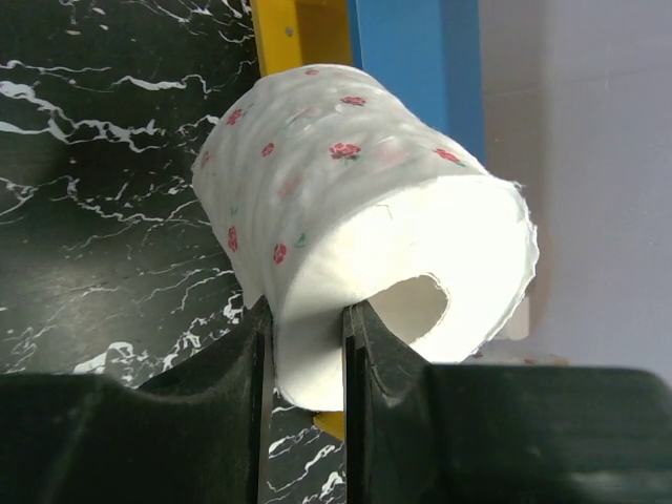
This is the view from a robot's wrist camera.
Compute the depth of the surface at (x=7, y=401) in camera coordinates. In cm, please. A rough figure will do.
3 centimetres
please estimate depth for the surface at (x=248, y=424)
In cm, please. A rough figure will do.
8 centimetres
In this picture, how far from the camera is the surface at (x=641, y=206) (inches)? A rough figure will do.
20 inches
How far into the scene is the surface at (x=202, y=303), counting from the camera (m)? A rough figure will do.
0.41 metres
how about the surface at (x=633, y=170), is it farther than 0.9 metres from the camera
no
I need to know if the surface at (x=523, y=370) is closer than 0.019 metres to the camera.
no
